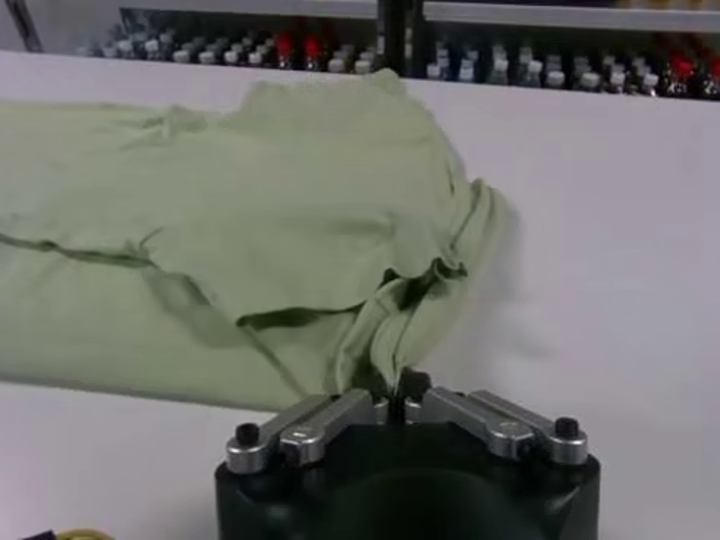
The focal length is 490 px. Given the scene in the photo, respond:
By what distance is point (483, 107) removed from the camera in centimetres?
47.3

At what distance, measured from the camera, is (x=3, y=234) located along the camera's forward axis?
33.6 cm

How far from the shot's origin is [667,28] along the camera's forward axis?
1036 mm

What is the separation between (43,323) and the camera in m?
0.281

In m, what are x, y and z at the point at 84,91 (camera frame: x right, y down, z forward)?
(-0.286, -0.185, 0.515)

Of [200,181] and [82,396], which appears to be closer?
[82,396]

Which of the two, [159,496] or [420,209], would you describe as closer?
[159,496]

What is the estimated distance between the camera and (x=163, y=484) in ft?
0.709

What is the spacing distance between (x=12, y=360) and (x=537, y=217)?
33.3 cm

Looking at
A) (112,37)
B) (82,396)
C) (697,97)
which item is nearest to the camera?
(82,396)

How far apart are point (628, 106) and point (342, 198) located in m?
0.323

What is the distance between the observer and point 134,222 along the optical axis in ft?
1.115

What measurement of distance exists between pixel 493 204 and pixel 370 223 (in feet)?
0.312

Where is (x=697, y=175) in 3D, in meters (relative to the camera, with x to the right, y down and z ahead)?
(0.271, -0.076, 0.378)

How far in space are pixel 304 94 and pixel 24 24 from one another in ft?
4.026

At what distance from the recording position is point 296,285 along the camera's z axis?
28.6cm

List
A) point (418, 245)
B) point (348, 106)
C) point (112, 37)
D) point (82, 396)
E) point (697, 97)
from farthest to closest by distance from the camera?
point (112, 37), point (697, 97), point (348, 106), point (418, 245), point (82, 396)

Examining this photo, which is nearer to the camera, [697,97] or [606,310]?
[606,310]

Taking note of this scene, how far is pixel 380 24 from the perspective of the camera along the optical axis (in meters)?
1.096

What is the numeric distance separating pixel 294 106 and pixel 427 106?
0.129 metres

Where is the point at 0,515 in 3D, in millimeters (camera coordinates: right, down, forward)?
(-152, 104, 210)

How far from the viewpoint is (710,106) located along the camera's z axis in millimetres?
470

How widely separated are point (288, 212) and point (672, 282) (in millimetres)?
251
